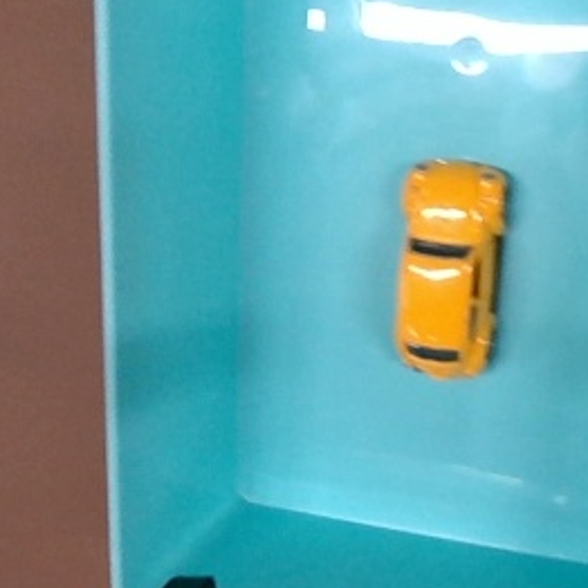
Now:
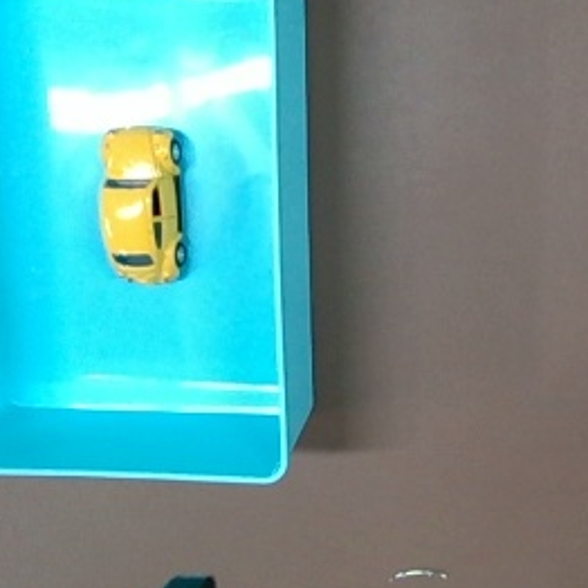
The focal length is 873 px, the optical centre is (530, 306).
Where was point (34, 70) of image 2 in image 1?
[317, 66]
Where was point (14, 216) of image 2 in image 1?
[270, 263]
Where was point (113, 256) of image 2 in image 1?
[404, 343]
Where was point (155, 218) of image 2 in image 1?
[473, 301]
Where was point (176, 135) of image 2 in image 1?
[508, 181]
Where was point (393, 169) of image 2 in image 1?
out of view
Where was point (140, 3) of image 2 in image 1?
out of view
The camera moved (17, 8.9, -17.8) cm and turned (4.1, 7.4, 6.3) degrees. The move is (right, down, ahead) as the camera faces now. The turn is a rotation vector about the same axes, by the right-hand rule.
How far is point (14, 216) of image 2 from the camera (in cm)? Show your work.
Same point in image 1: (270, 263)
Lens distortion: small
Corrected for the turn = (270, 263) rotated by (-4.1, -7.4, -6.3) degrees = (142, 362)
Disparity in y = 362 - 216 = 146 px
Pixels from centre = 362 - 306 = 56 px
Depth = (focal length · move down - pixels from centre · move ahead) / disparity = (873 · 8.9 - 56 · (-17.8)) / 146 = (7769.7 - (-996.8)) / 146 = 8766.5 / 146 = 60.0 cm
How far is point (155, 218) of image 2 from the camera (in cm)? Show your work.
Same point in image 1: (473, 301)
Lens distortion: small
Corrected for the turn = (473, 301) rotated by (-4.1, -7.4, -6.3) degrees = (361, 377)
Disparity in x = 361 - 155 = 206 px
Pixels from centre = 361 - 530 = -169 px
Depth = (focal length · move right - pixels from centre · move ahead) / disparity = (873 · 17 - (-169) · (-17.8)) / 206 = (14841 - 3008.2) / 206 = 11832.8 / 206 = 57.4 cm
